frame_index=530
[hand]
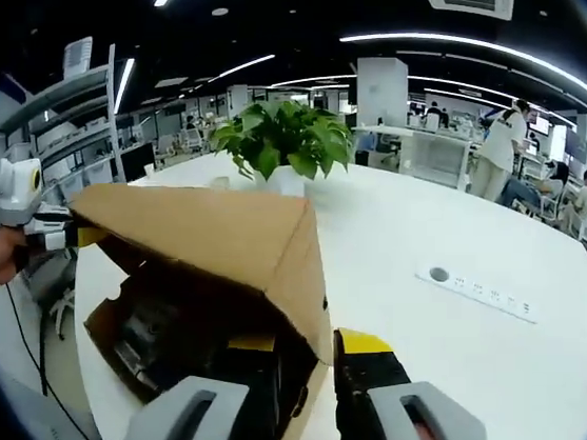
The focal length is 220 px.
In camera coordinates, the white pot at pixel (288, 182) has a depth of 23 inches.
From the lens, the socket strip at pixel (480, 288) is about 12 inches away.
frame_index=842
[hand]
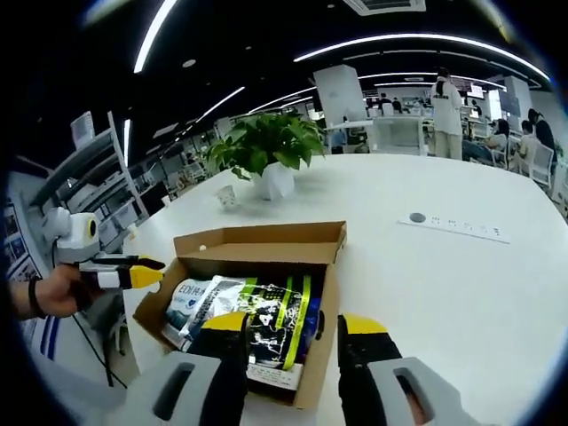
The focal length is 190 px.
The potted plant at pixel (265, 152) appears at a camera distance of 20 inches.
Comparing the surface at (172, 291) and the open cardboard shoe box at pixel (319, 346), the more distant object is the surface at (172, 291).
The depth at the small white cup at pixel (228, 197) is 26 inches.
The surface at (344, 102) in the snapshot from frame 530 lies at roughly 205 inches from the camera.
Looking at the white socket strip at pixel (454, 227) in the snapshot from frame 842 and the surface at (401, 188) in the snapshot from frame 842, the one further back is the surface at (401, 188) in the snapshot from frame 842.
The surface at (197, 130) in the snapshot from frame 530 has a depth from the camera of 187 inches.
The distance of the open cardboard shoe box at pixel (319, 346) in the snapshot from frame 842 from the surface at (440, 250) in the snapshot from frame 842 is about 11 inches.
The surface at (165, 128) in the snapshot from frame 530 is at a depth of 197 inches.
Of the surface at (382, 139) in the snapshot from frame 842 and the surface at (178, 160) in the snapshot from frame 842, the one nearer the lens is the surface at (382, 139) in the snapshot from frame 842.
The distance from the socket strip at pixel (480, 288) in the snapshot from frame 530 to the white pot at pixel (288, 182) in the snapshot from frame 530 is 21 inches.
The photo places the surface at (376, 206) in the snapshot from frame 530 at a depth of 24 inches.
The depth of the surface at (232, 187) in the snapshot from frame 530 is 33 inches.
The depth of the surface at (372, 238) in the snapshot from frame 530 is 18 inches.
